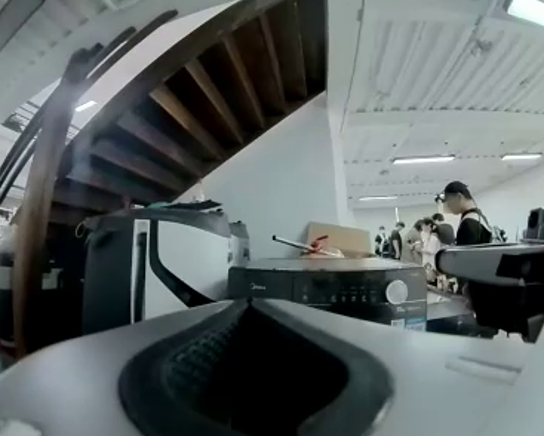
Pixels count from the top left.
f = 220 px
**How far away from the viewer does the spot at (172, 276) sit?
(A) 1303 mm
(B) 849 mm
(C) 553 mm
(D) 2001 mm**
(B) 849 mm

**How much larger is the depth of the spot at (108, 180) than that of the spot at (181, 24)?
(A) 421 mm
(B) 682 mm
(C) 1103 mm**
(A) 421 mm

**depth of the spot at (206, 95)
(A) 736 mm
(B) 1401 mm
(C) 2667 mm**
(B) 1401 mm

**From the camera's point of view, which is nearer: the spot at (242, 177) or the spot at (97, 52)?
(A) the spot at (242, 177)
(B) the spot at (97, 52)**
(B) the spot at (97, 52)

